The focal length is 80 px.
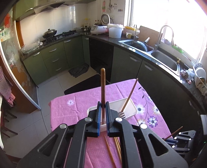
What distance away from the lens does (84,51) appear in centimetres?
157.3

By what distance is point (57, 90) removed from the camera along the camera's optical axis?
134.5 cm

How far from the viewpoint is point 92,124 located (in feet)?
0.241

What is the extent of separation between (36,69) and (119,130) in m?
1.691

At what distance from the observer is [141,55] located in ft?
2.168

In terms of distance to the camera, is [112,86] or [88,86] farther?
[88,86]

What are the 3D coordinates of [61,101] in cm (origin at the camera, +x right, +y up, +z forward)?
(-23.5, -9.4, 40.8)

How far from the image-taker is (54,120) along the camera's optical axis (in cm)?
32.3

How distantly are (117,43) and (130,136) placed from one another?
94.9cm

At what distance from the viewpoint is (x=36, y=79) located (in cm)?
122.8

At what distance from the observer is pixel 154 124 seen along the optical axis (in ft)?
1.031

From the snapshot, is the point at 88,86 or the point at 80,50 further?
the point at 80,50

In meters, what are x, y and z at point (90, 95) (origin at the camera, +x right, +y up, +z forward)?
(-0.069, -0.061, 0.442)

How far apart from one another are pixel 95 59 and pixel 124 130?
144.4 centimetres

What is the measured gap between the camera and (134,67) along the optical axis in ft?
2.662

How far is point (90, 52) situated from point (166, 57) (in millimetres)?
1278

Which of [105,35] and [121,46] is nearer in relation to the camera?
[121,46]
